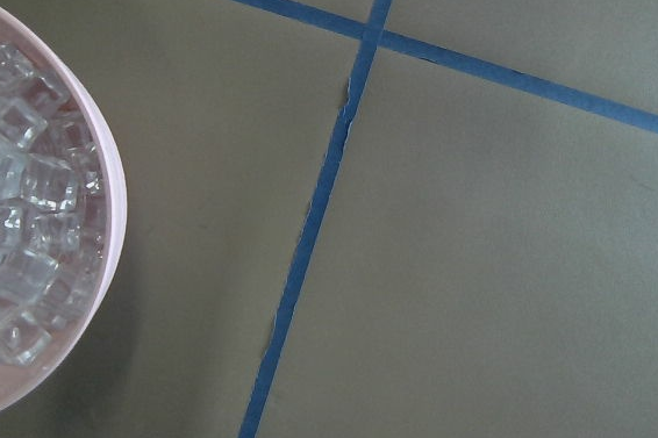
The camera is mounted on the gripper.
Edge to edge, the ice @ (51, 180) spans 0.026 metres.
